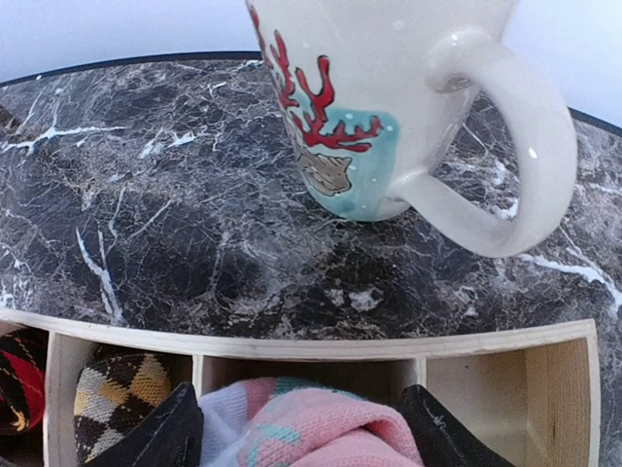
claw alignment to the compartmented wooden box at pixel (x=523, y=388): 4.5 inches right / 1.6 inches down
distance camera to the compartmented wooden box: 5.2 inches
